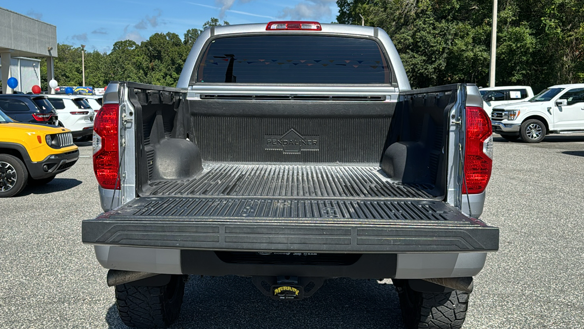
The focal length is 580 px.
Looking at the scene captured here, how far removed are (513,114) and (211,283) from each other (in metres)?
16.7

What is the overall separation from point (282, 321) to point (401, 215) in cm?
158

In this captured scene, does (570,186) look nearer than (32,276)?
No

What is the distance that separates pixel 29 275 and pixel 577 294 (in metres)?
4.65

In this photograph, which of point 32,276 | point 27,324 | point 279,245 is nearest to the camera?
point 279,245

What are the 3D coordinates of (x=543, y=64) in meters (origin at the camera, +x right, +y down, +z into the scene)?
(13.02, -5.16, 30.38)

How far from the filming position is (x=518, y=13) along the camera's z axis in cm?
3102

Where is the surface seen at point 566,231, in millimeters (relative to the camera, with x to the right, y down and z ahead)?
(3249, 794, 6985)

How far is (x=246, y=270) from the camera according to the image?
2955mm

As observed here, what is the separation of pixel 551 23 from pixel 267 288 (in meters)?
28.4

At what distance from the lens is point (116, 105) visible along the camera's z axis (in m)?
3.20

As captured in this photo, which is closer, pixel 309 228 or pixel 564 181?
pixel 309 228

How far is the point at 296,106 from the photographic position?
4747 mm

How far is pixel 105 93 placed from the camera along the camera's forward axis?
128 inches

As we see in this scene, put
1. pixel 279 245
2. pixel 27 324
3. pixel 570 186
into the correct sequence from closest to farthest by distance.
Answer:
pixel 279 245 → pixel 27 324 → pixel 570 186

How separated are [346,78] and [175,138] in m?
1.58

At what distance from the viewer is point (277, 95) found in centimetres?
475

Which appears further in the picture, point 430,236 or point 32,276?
point 32,276

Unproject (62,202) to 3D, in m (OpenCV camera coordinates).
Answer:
(-3.49, 0.57, 8.76)

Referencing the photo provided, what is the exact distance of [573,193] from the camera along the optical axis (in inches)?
382

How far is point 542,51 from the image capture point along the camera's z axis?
29.4 metres

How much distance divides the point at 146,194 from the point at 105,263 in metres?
0.62

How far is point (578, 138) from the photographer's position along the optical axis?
21.7 metres
